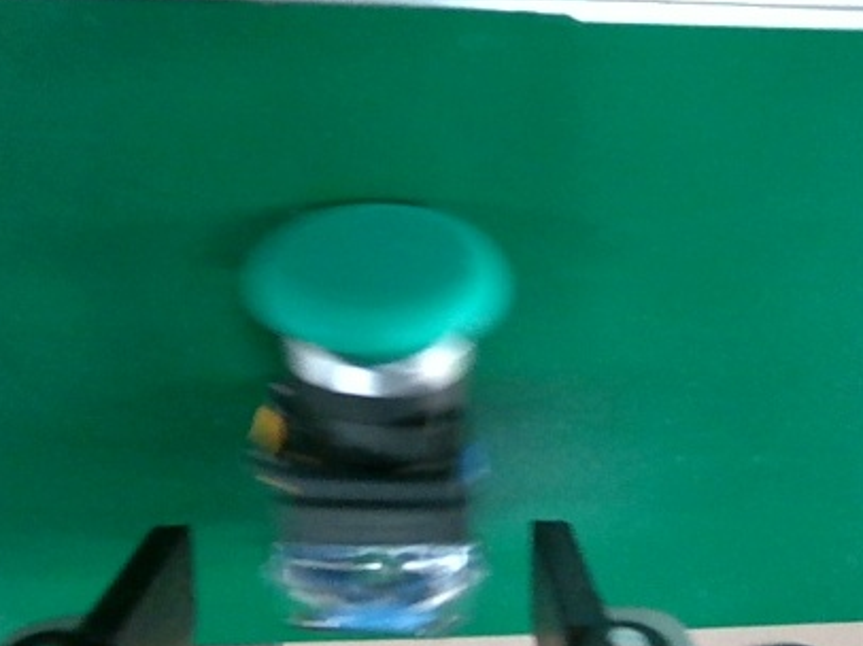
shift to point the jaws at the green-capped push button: 0.1 inches right, 2.3 inches up
